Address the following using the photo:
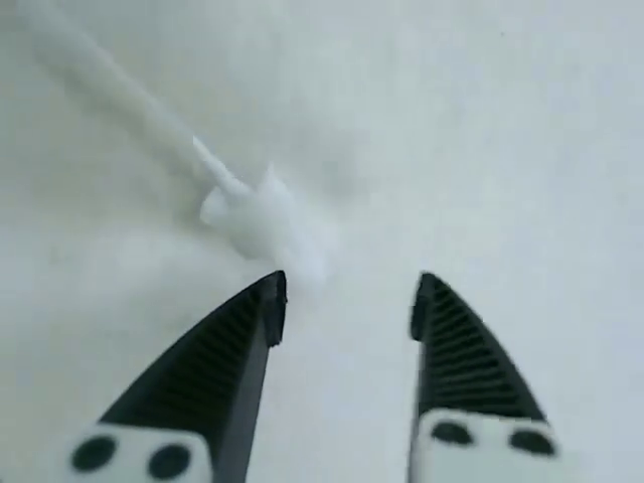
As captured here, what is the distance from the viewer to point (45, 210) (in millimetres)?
129

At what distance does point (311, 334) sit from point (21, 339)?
0.09 metres

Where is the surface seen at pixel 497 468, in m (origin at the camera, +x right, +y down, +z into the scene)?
(0.027, 0.037, 0.074)

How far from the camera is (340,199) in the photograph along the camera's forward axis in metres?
0.15

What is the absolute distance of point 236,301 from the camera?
11.8 cm

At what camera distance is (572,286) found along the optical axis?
0.608ft

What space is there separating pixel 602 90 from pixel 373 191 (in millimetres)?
84

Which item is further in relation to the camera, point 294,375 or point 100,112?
point 294,375

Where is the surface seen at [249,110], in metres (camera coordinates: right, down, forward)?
(-0.024, -0.038, 0.130)

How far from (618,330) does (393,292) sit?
112mm

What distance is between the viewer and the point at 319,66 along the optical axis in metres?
0.13

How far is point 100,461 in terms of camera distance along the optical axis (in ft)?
0.23

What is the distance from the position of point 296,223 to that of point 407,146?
0.04 m

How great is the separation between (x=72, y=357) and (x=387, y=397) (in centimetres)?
11.7

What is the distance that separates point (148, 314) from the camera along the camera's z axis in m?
0.15

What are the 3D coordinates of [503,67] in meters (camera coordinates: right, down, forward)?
(0.053, -0.054, 0.142)

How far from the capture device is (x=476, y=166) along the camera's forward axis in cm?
15.3

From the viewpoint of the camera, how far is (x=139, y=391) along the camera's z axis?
0.09 m
